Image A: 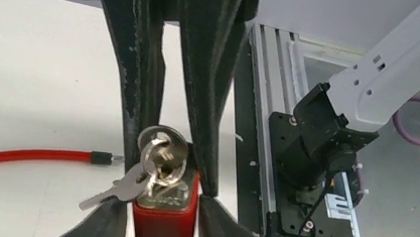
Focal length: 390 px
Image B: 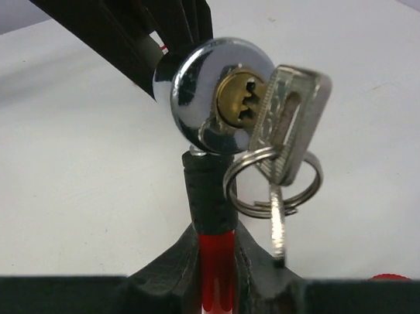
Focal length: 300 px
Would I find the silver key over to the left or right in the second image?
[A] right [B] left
[A]

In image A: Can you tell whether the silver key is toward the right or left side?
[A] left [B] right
[A]

